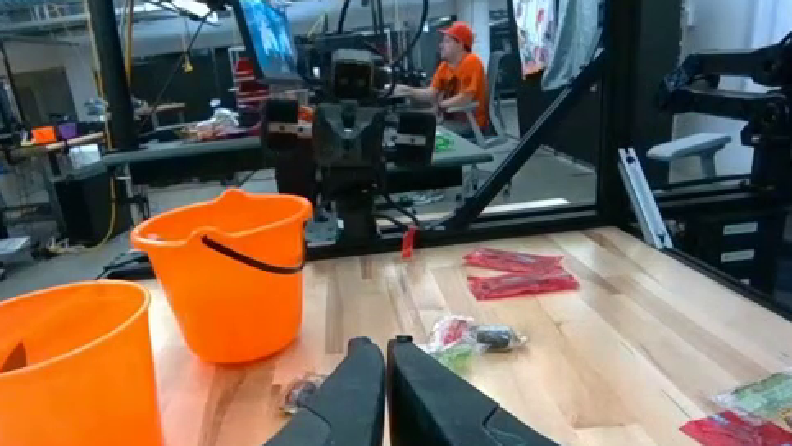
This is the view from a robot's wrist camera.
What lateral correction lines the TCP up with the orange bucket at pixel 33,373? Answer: About 17.6 centimetres to the left.
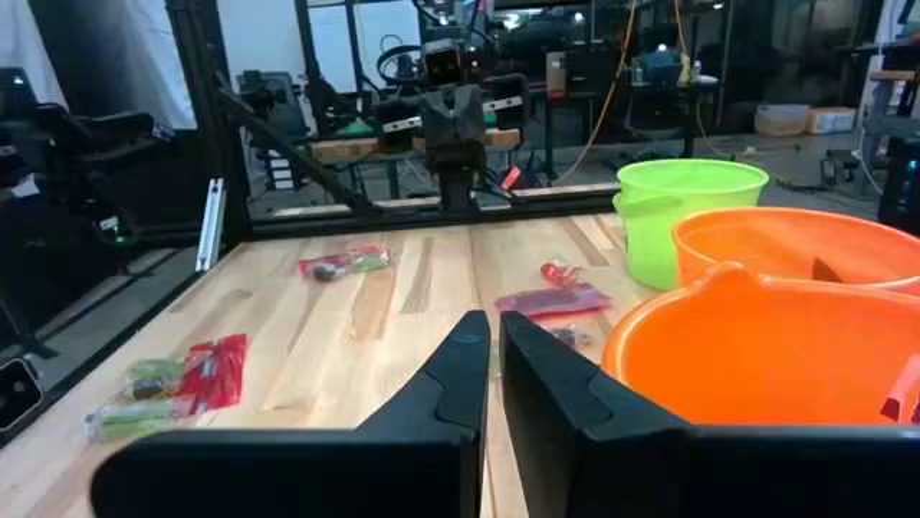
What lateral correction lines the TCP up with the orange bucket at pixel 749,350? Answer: About 13.1 centimetres to the right.
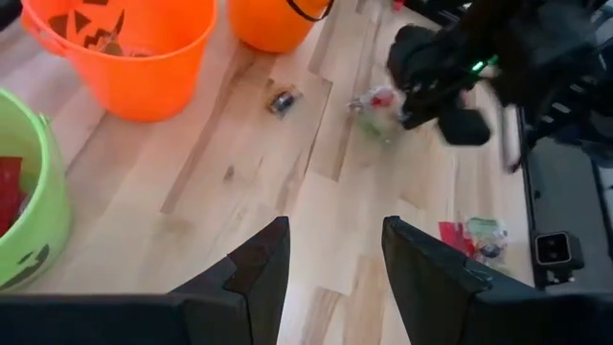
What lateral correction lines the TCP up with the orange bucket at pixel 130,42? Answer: About 22.3 centimetres to the left.
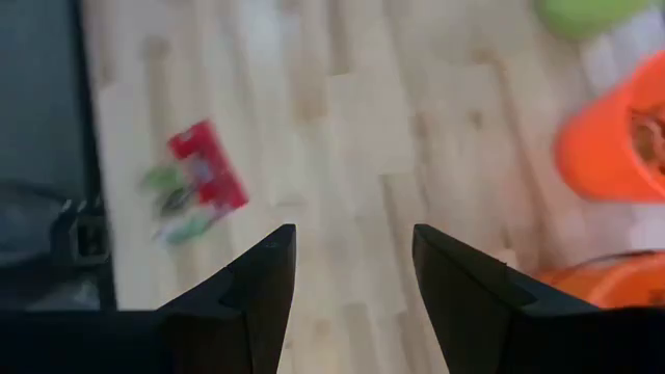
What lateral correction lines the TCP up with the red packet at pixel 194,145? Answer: About 17.1 centimetres to the left.
